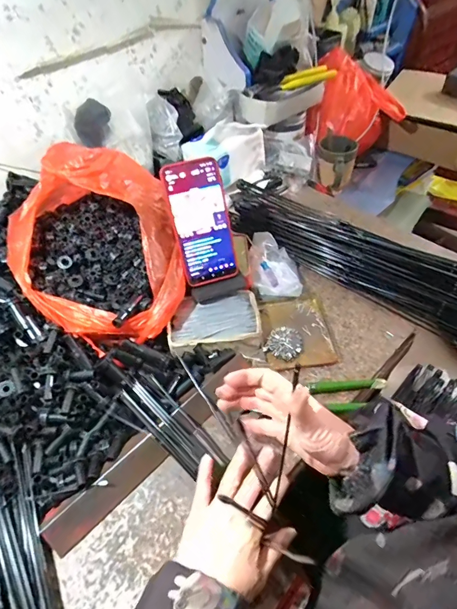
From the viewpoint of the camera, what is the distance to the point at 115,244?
1.757 ft

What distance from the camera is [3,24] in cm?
55.5

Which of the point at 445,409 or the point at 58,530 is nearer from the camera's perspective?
the point at 58,530

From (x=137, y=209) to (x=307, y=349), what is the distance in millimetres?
303

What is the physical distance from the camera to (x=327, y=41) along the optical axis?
0.882 metres

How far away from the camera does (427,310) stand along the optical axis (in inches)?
21.57

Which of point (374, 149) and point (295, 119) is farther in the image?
point (374, 149)

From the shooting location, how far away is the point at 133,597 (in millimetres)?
355

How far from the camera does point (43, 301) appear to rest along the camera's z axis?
46.8 cm

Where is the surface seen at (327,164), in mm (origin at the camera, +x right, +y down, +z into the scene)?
(221, -314, 833)

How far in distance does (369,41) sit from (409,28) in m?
0.224

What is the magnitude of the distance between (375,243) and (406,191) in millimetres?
538

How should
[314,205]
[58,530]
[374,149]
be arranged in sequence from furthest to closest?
1. [374,149]
2. [314,205]
3. [58,530]

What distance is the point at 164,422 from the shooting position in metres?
0.437

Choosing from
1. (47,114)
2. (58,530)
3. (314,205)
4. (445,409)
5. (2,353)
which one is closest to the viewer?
(58,530)

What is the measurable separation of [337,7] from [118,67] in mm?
666

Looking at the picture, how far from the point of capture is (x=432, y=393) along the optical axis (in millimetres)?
1324

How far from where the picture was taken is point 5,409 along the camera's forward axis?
0.428 metres

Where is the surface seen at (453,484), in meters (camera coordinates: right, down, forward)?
(0.184, 0.147, 0.305)

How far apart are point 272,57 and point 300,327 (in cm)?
62.3

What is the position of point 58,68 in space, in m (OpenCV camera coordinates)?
(-0.291, -0.404, 0.636)

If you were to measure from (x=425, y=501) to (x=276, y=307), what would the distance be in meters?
0.309

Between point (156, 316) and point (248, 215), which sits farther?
point (248, 215)
